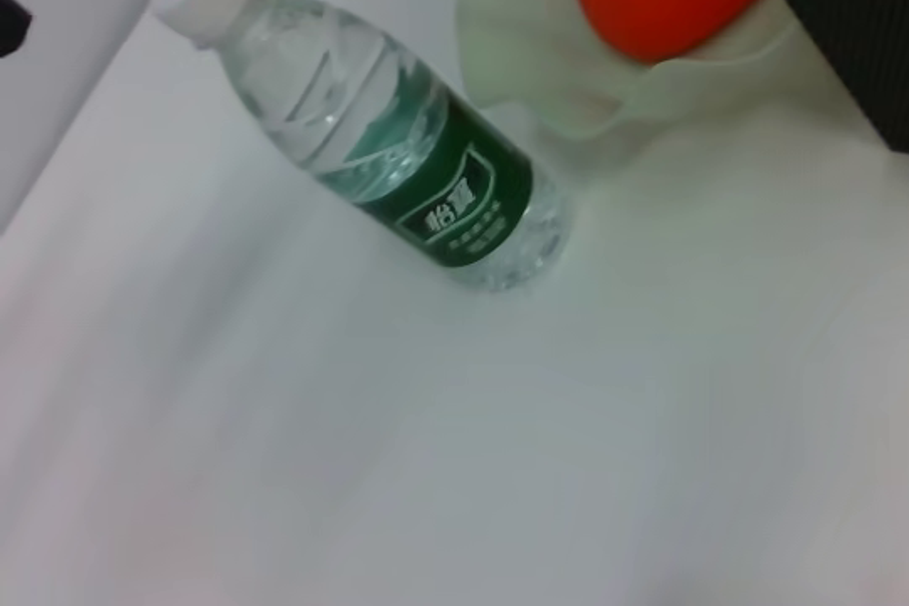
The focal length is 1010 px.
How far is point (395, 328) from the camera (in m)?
0.462
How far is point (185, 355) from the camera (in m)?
0.560
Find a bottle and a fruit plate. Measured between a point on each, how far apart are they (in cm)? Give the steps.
Bottle: at (338, 94), depth ≈ 34.9 cm
Fruit plate: at (531, 52), depth ≈ 45.2 cm
Difference in the image plane ≈ 7.2 cm
Depth difference = 45.2 - 34.9 = 10.3 cm
Straight-line distance = √(difference in the image plane² + depth difference²) = √(7.2² + 10.3²) = 12.6 cm
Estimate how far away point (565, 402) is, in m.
0.380
